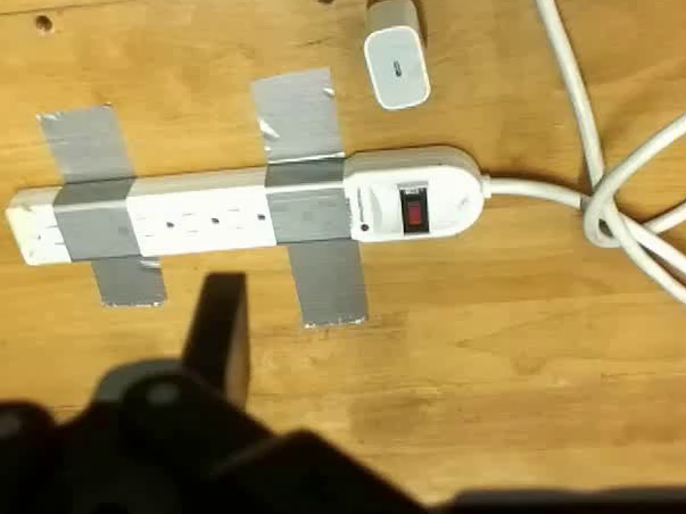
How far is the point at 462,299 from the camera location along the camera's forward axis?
0.542 metres

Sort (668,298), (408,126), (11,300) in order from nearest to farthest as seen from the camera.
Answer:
(408,126), (668,298), (11,300)

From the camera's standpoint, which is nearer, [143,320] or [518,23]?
[518,23]

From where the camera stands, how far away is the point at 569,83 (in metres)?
0.438

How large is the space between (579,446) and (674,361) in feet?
0.320

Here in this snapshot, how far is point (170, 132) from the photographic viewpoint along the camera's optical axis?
49.1cm

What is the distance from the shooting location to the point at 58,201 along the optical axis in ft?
1.658

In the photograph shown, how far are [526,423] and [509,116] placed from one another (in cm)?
23.8

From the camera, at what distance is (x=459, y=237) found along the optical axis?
0.516m

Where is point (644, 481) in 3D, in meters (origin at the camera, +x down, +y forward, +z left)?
(0.167, 0.619, -0.224)

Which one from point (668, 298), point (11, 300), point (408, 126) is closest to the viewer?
point (408, 126)

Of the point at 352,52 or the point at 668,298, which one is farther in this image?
the point at 668,298

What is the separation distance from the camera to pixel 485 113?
47.0cm

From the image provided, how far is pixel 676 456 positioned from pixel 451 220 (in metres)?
0.271

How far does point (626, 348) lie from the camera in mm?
552

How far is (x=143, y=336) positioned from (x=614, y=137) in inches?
13.14

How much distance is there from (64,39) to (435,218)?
231 mm

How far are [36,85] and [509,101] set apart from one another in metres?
0.269

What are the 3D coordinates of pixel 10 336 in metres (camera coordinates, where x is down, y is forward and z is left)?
(0.056, 0.587, 0.233)

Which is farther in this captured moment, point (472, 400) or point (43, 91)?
point (472, 400)

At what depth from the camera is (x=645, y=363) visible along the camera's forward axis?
0.558 meters

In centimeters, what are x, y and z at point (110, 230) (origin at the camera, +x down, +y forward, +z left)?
(-1.6, 50.7, 14.1)

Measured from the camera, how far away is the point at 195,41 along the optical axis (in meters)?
0.459
